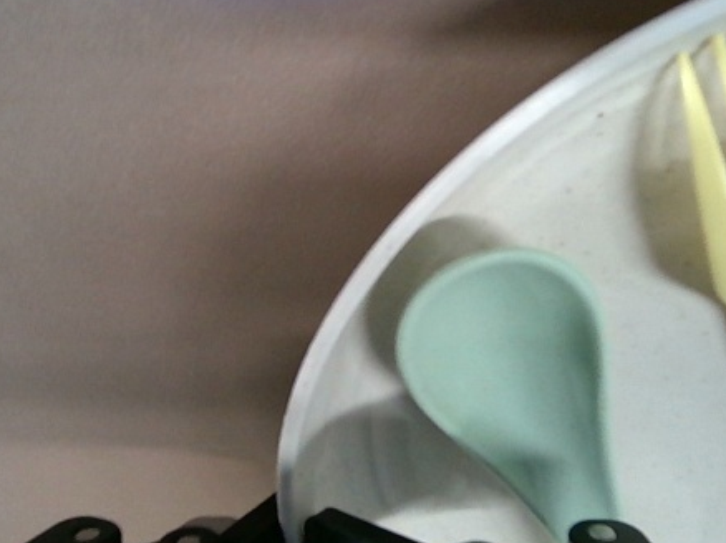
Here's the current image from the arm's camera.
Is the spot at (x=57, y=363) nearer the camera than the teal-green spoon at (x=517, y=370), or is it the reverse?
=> teal-green spoon at (x=517, y=370)
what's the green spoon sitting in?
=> The green spoon is in a round, whitish dish.
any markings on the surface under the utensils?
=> small dark specks
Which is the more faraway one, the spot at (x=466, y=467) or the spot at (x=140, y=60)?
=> spot at (x=466, y=467)
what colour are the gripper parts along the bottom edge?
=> mostly black
